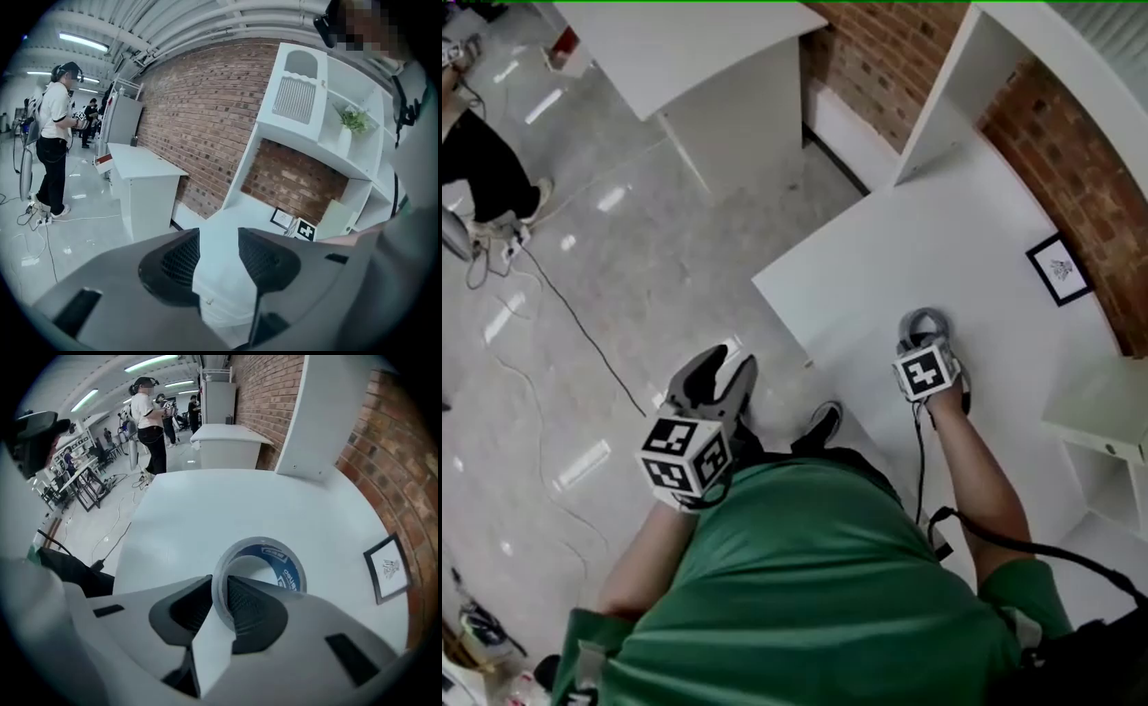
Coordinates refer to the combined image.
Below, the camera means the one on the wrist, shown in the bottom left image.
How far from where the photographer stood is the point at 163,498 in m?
0.22

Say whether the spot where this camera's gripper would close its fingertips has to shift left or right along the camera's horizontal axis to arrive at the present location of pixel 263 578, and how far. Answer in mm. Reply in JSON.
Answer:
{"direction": "right", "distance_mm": 66}

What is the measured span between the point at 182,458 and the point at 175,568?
2585 millimetres

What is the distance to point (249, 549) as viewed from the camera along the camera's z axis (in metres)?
0.12

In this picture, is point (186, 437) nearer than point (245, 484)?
No

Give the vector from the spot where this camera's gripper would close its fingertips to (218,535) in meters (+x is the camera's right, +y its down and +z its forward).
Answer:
(0.005, -0.040, 0.067)

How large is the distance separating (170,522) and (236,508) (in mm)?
133

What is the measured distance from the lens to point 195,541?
0.548 ft

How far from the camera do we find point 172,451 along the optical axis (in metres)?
2.37

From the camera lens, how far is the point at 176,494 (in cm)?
22.5

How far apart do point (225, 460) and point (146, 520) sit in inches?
32.05

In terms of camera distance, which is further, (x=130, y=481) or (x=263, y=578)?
(x=130, y=481)

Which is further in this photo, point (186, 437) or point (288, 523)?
point (186, 437)

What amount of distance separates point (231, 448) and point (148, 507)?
2.546 feet

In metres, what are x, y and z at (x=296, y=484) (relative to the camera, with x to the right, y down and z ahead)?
(0.240, -0.134, 0.268)

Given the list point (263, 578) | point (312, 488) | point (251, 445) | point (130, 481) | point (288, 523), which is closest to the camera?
point (263, 578)

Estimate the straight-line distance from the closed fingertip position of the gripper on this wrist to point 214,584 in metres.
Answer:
0.01

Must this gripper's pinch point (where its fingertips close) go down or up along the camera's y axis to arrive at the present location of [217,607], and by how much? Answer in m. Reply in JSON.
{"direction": "down", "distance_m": 0.028}

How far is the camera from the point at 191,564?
0.15 m

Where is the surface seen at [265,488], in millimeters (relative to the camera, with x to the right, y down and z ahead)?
(117, -97, 244)

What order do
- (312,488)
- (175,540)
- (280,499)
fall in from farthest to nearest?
(312,488) → (280,499) → (175,540)

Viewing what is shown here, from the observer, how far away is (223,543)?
0.541 ft

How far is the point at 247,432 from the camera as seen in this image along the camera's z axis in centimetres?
81.1

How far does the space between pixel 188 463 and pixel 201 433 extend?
135.1 cm

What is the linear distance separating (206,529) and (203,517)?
1.09 inches

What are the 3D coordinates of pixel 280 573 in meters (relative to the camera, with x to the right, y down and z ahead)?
(0.082, 0.062, 0.121)

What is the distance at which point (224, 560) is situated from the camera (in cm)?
11.0
